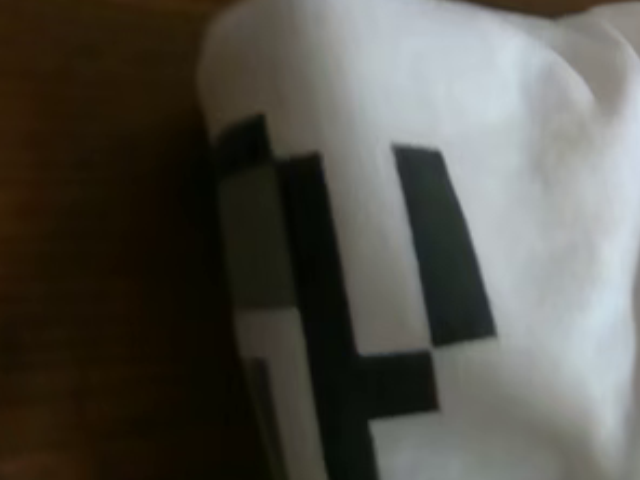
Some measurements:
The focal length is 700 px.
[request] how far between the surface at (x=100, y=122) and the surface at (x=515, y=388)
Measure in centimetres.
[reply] ~7.7 centimetres
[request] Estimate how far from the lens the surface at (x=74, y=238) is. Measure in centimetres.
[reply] ~11.3 centimetres
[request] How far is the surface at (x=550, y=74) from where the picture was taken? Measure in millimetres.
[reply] ~109 millimetres
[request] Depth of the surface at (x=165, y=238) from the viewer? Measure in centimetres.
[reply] ~11.9 centimetres
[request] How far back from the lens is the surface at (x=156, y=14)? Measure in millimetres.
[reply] ~125 millimetres
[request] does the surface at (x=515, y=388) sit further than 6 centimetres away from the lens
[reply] yes
